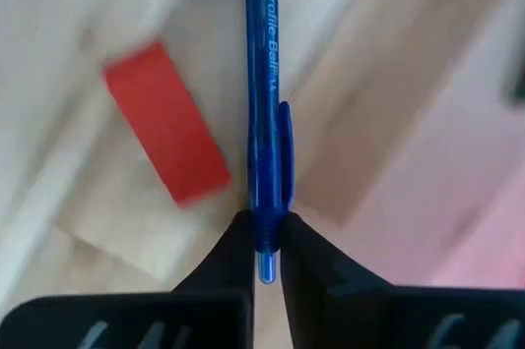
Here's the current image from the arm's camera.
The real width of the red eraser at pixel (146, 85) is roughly 0.02 m.
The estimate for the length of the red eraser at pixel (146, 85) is 0.05 m.
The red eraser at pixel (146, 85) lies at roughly 0.10 m from the camera.
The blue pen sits 0.10 m from the camera.
